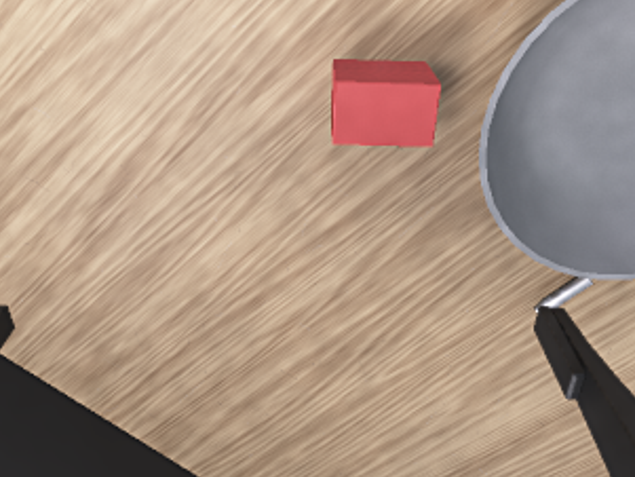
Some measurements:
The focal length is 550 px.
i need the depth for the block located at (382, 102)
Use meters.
0.209 m
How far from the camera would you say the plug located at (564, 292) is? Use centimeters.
29.5 cm
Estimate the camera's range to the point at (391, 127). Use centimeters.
21.5 cm
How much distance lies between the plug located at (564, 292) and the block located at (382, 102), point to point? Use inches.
6.3 in
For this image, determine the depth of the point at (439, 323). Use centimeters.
31.6 cm
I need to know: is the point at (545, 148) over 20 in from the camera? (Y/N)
N
